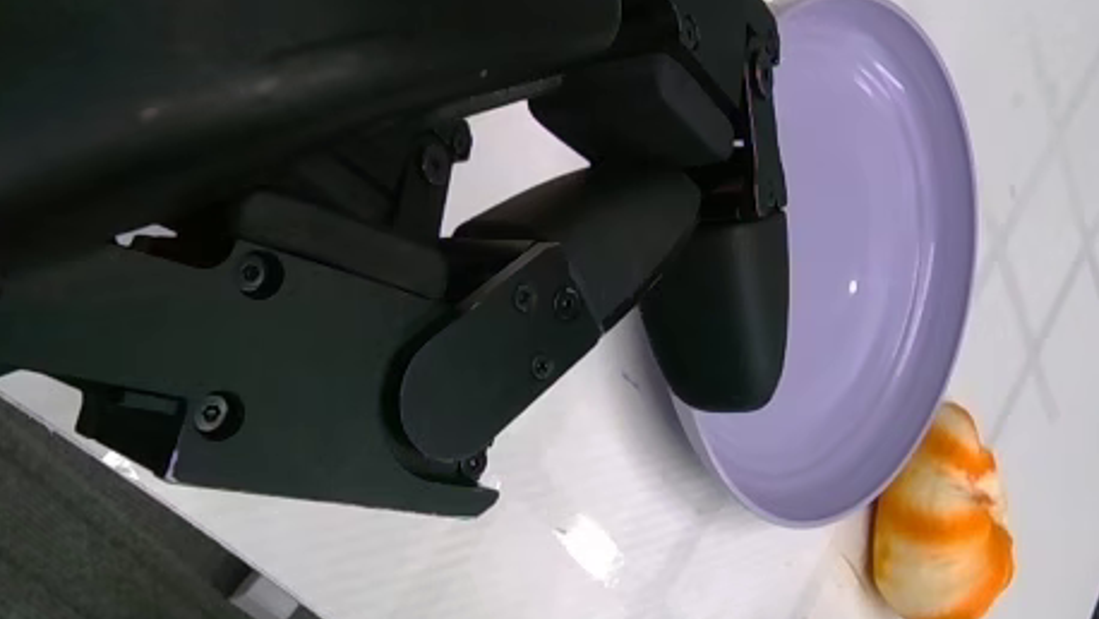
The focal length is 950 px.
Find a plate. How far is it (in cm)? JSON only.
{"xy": [879, 241], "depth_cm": 41.5}
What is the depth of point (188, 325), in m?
0.079
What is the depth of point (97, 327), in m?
0.074
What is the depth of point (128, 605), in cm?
87.5
